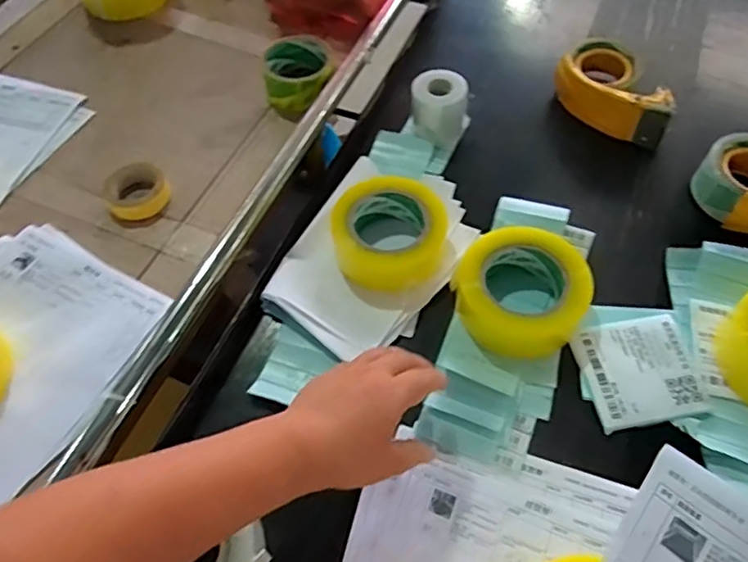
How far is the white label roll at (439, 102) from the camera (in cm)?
76.4
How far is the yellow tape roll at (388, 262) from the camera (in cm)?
65.4
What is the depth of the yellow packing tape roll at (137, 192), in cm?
68.1
